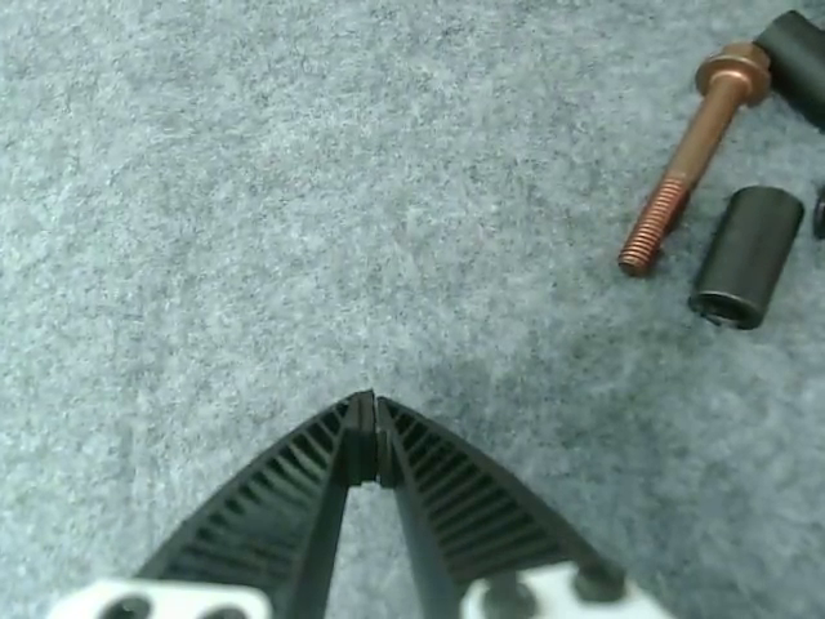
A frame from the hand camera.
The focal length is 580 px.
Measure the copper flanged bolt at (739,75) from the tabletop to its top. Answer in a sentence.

It's 0.016 metres tall.

